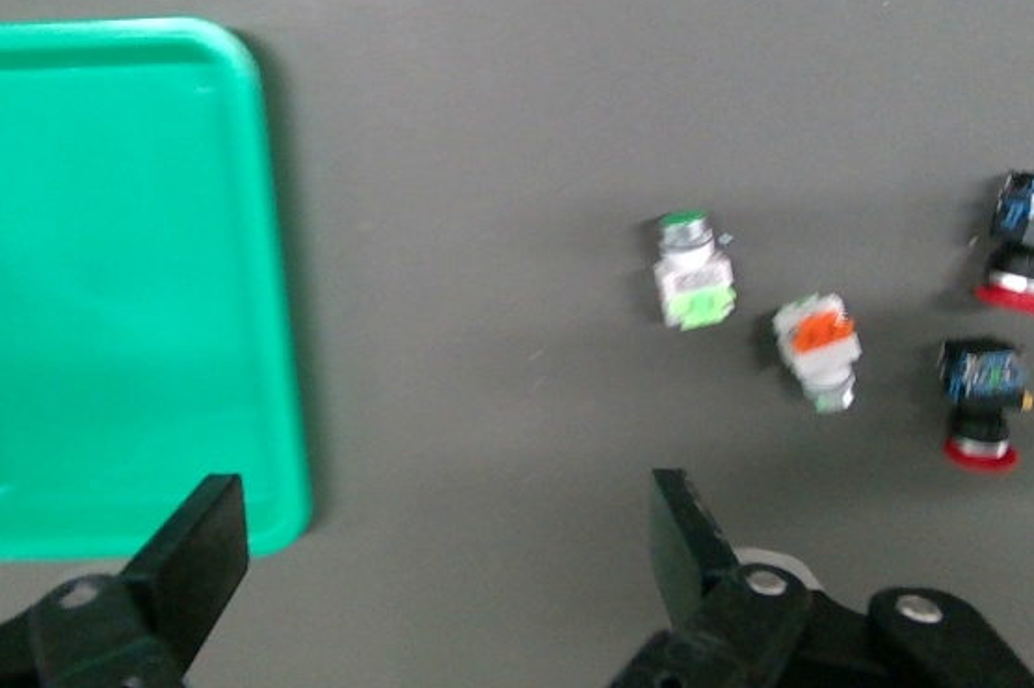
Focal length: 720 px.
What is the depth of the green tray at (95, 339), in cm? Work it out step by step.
True size ≈ 33.3 cm
Edge pixels: (91, 20), (104, 555)
Size in the image = √((104 - 91)² + (555 - 20)²) = 535 px
Distance from the camera = focal length × true size / size in the image = 720 × 33.3 / 535 = 44.8 cm
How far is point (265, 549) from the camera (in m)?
0.463
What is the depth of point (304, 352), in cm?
45.5
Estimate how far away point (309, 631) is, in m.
0.509
